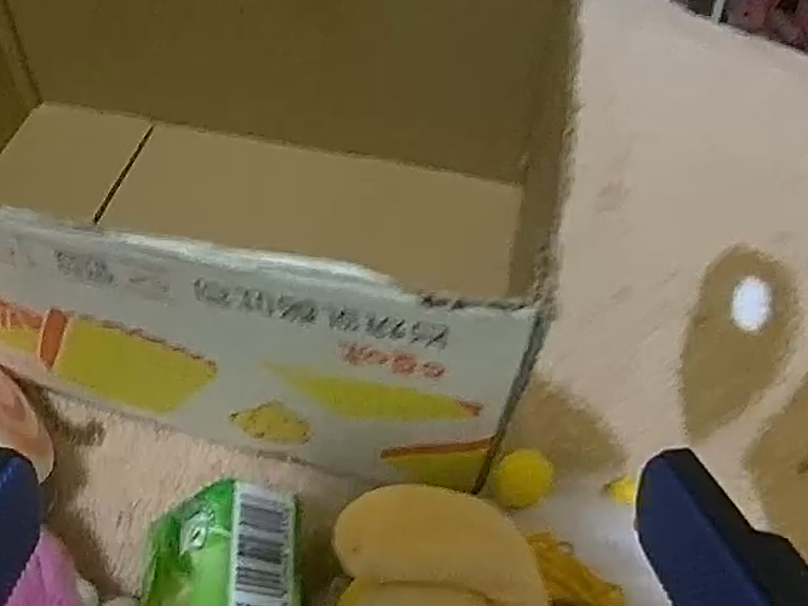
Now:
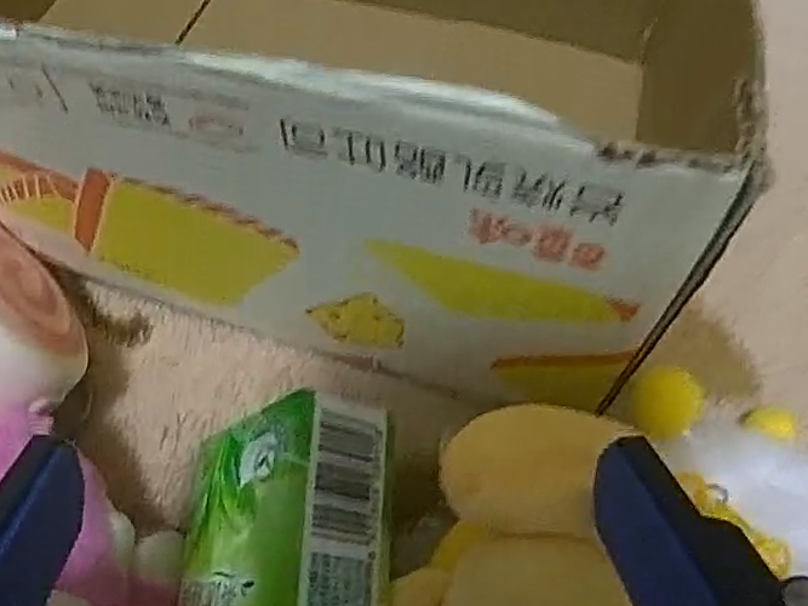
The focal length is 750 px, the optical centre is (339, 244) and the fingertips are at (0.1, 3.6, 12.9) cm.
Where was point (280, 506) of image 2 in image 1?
[211, 568]
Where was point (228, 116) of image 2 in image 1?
[156, 277]
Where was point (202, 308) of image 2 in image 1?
[146, 415]
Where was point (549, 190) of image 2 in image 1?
[392, 327]
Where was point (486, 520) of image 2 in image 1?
[369, 574]
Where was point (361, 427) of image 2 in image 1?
[273, 506]
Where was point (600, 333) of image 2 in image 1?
[460, 427]
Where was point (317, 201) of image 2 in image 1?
[227, 335]
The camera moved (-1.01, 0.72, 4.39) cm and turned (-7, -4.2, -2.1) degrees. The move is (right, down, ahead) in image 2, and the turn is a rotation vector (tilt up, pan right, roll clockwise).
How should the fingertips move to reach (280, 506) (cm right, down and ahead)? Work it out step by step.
Same point in image 1: (211, 568)
Lens distortion: too large to triangulate
Depth: about 13.8 cm
Right of the camera: about -1.1 cm
Down from the camera: about 5.0 cm
Offset = (right, down, depth) - fingertips = (-1.1, 5.0, 13.8) - (0.1, 3.6, 12.9) = (-1.2, 1.4, 0.9) cm
Would the fingertips close on that exact spot? maybe
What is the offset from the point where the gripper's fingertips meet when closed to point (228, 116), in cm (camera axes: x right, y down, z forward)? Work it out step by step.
Same point in image 1: (156, 277)
Lens distortion: small
With the camera's turn undone = (156, 277) rotated by (7, 4.2, 2.1) degrees = (214, 180)
Parallax in y = 180 - 116 = 64 px
Pixels from centre = 180 - 244 = -64 px
Depth = (focal length * move down - pixels from centre * move ahead) / parallax = (750 * 0.72 - (-64) * 4.39) / 64 = (540 - (-280.96)) / 64 = 820.96 / 64 = 12.8 cm
Right of the camera = (x - centre x) * depth / focal length = (228 - 339) * 12.8 / 750 = -1.9 cm
Down from the camera = (y - centre y) * depth / focal length = (116 - 244) * 12.8 / 750 = -2.2 cm
Offset = (right, down, depth) - fingertips = (-1.9, -2.2, 12.8) - (0.1, 3.6, 12.9) = (-2.0, -5.8, -0.1) cm
Would the fingertips close on that exact spot? no
